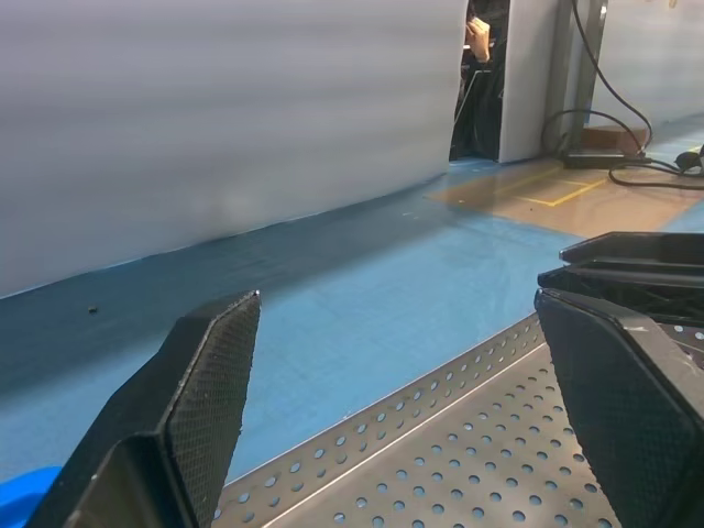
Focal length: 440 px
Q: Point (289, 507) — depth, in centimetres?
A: 23.7 cm, roughly.
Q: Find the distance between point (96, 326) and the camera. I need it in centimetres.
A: Maybe 43.5 cm.
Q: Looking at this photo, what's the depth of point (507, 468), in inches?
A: That's 10.0 in.
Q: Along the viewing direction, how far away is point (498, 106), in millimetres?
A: Roughly 953 mm from the viewpoint.
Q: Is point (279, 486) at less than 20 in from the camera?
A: Yes.
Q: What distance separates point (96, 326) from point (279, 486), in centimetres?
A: roughly 29.8 cm
